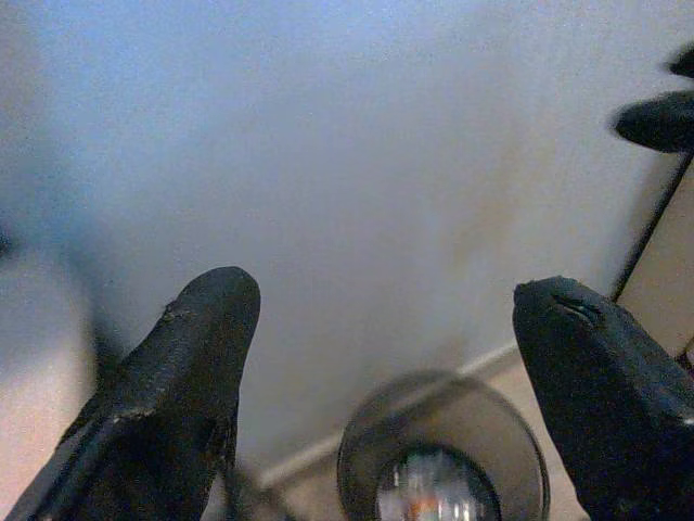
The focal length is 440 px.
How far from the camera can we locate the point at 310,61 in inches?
11.63

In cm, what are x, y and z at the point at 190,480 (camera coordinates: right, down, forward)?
(-2.4, 3.3, 6.8)

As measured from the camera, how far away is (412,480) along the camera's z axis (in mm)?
712

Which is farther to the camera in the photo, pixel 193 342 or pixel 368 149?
pixel 368 149

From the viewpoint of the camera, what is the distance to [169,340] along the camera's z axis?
0.070 m

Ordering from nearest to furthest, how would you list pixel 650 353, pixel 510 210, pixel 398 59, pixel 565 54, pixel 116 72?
pixel 650 353 → pixel 116 72 → pixel 398 59 → pixel 565 54 → pixel 510 210

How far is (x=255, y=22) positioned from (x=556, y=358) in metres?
0.262

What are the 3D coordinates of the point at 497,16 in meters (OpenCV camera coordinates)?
(0.117, -0.196, 0.345)

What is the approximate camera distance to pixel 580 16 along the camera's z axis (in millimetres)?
386

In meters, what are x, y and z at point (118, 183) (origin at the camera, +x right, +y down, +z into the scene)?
(-0.152, -0.053, 0.290)

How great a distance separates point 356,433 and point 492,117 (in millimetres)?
479

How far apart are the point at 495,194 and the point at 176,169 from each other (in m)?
0.346

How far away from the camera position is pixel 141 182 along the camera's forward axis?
0.297 meters

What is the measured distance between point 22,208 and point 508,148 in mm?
422

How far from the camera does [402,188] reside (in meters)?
0.425

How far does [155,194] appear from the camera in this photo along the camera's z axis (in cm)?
30.7

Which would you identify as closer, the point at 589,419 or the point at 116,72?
the point at 589,419

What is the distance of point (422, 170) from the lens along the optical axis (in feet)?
1.385

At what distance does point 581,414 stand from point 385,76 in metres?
0.308

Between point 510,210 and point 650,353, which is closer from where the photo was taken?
point 650,353

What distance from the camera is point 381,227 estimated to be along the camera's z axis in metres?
0.449

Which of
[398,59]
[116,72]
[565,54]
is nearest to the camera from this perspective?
[116,72]

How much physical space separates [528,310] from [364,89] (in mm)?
277
